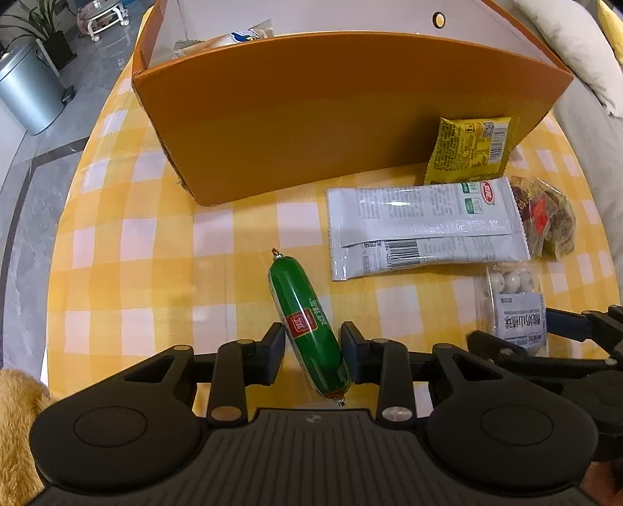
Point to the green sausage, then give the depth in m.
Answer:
[307,322], 0.150 m

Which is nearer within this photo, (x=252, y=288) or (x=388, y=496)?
(x=388, y=496)

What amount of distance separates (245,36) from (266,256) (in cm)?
15.7

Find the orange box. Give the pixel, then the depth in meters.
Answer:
(350, 116), 0.142 meters

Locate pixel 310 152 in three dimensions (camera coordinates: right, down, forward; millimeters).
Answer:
(-2, -64, 165)

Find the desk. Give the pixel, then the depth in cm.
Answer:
(135, 272), 17.1 cm

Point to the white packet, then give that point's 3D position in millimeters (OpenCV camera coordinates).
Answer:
[424,226], at (71, -22, 177)

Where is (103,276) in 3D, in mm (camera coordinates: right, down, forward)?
(-149, 11, 169)

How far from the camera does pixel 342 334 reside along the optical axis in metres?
0.15

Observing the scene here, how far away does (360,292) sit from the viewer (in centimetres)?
18.0

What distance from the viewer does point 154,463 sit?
1.57 inches

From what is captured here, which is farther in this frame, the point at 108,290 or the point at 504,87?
the point at 108,290

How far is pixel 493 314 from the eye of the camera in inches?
6.52

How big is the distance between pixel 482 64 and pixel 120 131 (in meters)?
0.28

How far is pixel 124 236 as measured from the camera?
17.7 centimetres

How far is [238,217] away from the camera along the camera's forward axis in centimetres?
18.9

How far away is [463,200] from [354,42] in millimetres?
128

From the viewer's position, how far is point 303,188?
199mm

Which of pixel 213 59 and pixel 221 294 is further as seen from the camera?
pixel 221 294

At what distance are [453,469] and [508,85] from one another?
206 millimetres

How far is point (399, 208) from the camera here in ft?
0.60
